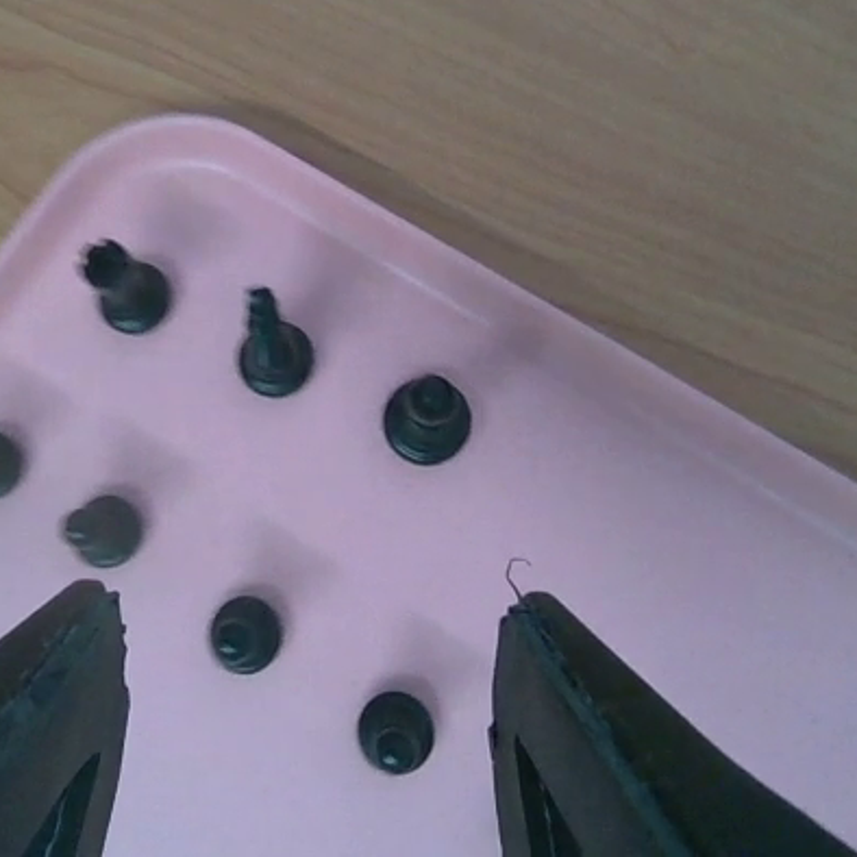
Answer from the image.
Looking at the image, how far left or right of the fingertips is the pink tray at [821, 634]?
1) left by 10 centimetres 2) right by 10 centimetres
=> 2
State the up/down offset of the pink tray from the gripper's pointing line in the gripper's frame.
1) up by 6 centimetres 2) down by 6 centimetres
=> 2
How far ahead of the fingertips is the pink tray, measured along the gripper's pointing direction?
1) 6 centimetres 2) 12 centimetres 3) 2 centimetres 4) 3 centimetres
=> 1
